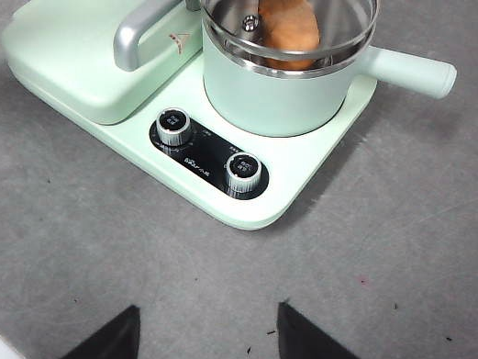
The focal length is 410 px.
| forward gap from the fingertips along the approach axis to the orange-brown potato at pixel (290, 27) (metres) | 0.297 |
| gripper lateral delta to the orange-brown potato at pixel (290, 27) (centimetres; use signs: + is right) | +7.3 |
